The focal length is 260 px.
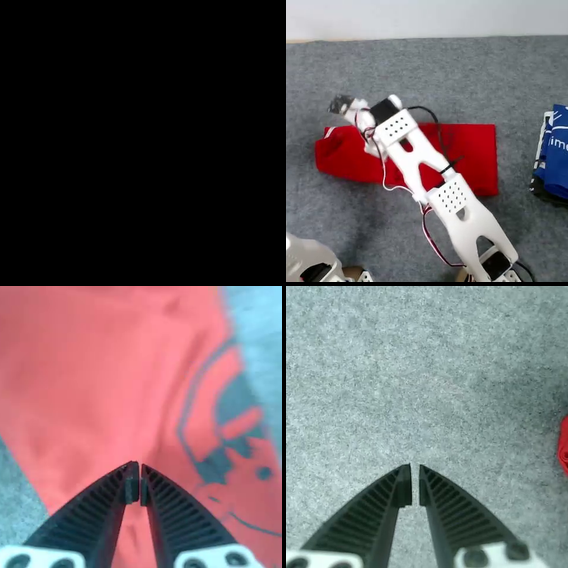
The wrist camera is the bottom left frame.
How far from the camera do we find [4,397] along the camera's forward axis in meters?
0.14

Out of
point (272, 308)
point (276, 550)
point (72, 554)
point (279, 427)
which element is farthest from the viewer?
point (276, 550)

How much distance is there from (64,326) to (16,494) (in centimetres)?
9.8

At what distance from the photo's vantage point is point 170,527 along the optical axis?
89mm

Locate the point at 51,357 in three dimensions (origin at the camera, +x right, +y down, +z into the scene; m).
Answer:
(-0.044, -0.034, 0.133)

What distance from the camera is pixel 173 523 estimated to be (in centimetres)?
9.1

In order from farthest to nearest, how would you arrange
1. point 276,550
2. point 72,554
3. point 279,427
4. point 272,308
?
point 276,550 → point 279,427 → point 272,308 → point 72,554

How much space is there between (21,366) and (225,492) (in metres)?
0.13

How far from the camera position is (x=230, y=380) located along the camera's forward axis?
0.14 m

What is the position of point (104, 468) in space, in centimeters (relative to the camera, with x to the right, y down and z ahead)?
(-2.1, 2.4, 15.2)

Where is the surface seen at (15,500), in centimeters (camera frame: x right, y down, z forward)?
(-7.3, 4.3, 16.0)

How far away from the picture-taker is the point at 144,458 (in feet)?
0.50

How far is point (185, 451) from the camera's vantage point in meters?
0.15

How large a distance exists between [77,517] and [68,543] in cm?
1.2

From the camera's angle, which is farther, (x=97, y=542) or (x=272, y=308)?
(x=272, y=308)

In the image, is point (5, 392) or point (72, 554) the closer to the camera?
point (72, 554)

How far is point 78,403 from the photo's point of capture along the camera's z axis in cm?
14.2

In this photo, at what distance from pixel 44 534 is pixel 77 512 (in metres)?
0.01

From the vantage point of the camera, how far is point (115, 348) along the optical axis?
0.13 metres

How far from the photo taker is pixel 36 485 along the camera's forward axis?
155 mm

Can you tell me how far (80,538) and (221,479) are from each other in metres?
0.10

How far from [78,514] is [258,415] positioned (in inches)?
4.32

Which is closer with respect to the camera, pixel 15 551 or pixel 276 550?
pixel 15 551
